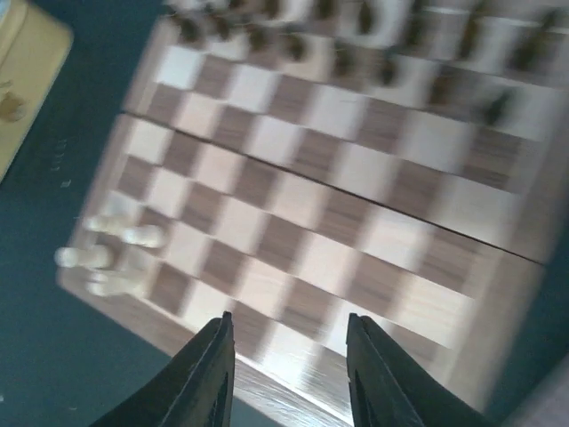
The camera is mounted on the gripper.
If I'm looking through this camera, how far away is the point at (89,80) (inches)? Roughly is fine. 12 inches, roughly.
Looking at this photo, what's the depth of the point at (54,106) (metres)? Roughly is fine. 0.33 metres, roughly.
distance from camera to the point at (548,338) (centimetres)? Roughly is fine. 19 centimetres.
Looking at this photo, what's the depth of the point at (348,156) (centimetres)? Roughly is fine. The point at (348,156) sits about 21 centimetres away.
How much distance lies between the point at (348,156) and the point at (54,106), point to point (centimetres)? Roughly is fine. They're about 29 centimetres apart.
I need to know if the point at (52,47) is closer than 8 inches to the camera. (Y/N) N
